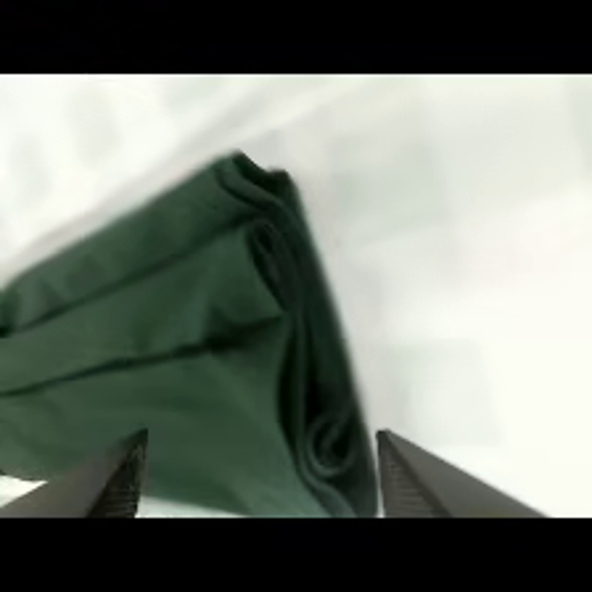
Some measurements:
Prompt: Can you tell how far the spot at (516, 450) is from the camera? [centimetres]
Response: It's roughly 21.0 cm from the lens.

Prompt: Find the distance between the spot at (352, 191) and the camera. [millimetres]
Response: Close to 220 mm.

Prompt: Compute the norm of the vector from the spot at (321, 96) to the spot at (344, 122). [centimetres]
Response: Just about 1.4 cm.

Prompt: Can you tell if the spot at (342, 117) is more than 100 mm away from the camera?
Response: yes

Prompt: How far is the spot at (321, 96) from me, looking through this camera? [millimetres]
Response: That's 216 mm.

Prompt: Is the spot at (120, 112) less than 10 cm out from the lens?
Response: no

